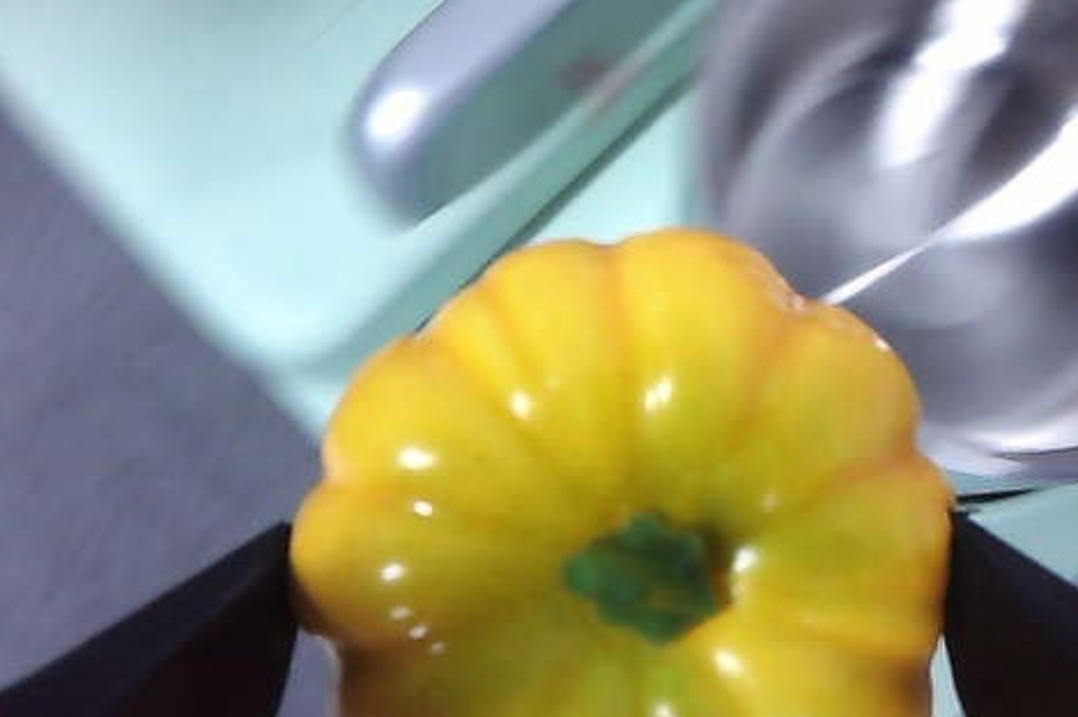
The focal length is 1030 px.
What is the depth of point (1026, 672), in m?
0.097
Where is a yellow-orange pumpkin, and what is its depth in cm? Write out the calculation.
Pixel: (630, 541)
Edges: (293, 545), (948, 545)
Size in pixels = 948 - 293 = 655 px
Physical size ~ 6.7 cm
Distance from the camera = focal length * physical size / size in pixels = 1030 * 6.7 / 655 = 10.5 cm
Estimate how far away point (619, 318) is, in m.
0.105
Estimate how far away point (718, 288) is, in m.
0.107
